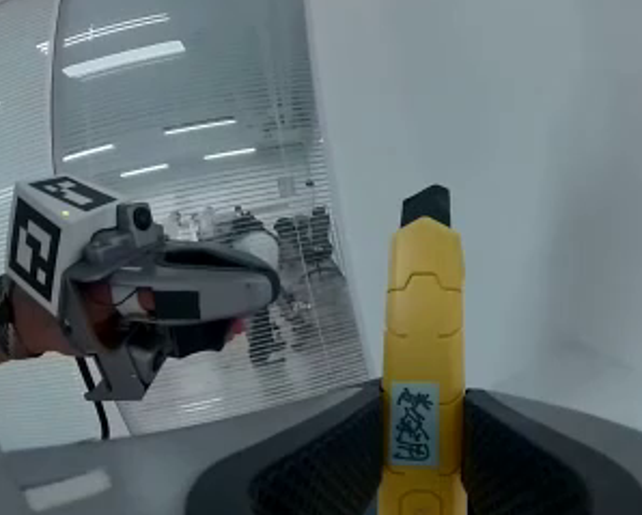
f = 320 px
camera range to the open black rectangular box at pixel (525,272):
Not in view
point-to-point distance the yellow utility knife at pixel (425,391)–point (423,298):
3.3cm
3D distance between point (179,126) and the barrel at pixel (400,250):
No barrel in this image
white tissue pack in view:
Nope
